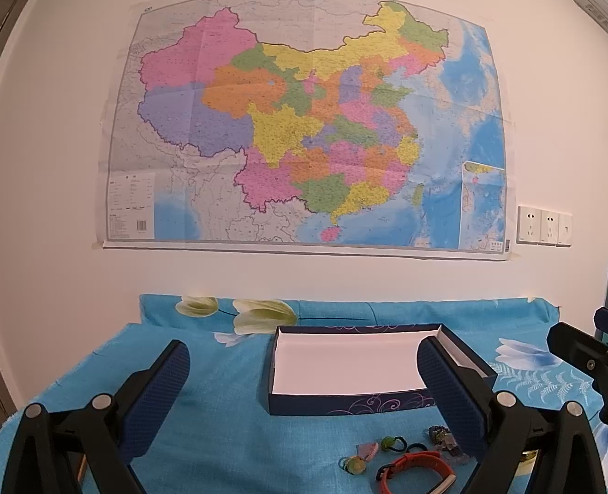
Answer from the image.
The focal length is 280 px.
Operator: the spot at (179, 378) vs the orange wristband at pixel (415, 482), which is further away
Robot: The orange wristband at pixel (415, 482).
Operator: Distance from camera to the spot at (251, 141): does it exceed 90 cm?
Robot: No.
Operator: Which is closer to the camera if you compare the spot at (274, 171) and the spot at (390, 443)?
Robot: The spot at (390, 443).
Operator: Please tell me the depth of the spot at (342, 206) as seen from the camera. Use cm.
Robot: 52.1 cm.
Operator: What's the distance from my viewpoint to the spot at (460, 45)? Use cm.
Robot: 47.2 cm.
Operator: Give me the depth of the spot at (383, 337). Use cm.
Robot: 45.1 cm.
